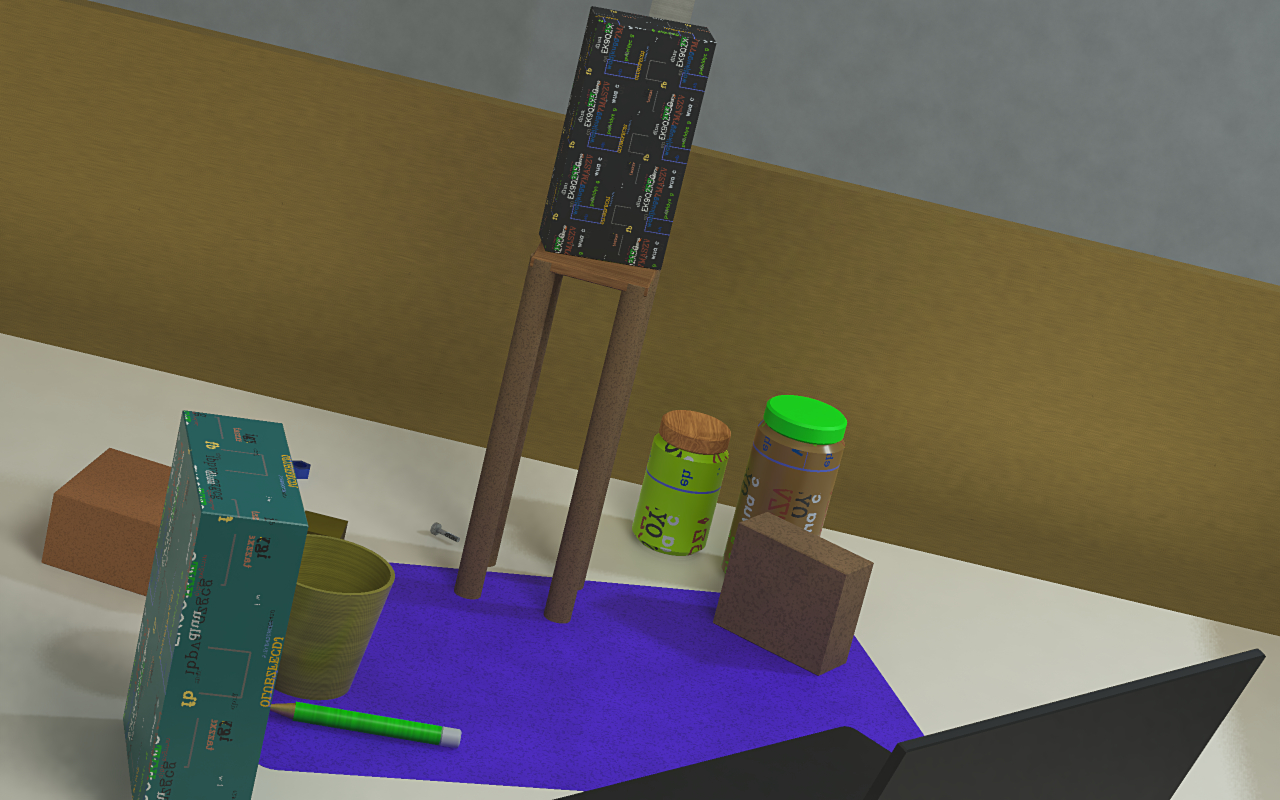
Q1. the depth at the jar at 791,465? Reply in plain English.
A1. I'd estimate 2.5 metres.

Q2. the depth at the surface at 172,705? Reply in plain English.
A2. I'd estimate 2.0 metres.

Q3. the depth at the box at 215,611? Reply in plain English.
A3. I'd estimate 1.9 metres.

